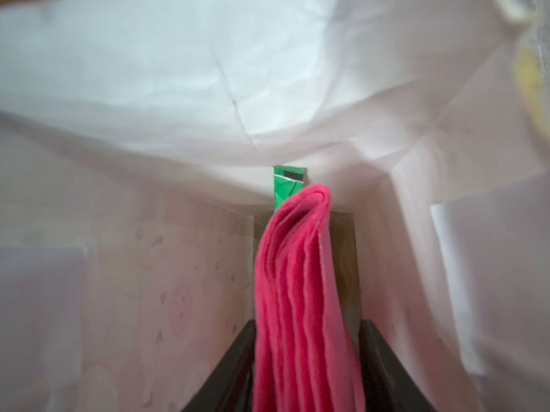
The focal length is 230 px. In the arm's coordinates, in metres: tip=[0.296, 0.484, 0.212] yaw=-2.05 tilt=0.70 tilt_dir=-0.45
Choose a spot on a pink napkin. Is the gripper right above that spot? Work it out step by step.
Pink napkin: pixel (285, 389)
Where the gripper would land: (306, 331)
Error right in the image ≈ -0.004 m
Error up in the image ≈ -0.005 m
Image right, in the arm's axes = (cos(yaw), sin(yaw)) = (cos(-2.05), sin(-2.05)) = (-0.461, -0.887)
Image up, in the arm's axes = (-sin(yaw), cos(yaw)) = (0.887, -0.461)
Move = error right × image right + error up × image up = -0.004 × (-0.461, -0.887) + (-0.005) × (0.887, -0.461) = (-0.003, 0.006) m
Goal = tip + move = (0.296, 0.484) + (-0.003, 0.006) = (0.293, 0.490) m
Length of the move = √((-0.003)² + 0.006²) = 0.007 m
Lined up (within 0.02 m)? 0.007 < 0.02, so yes
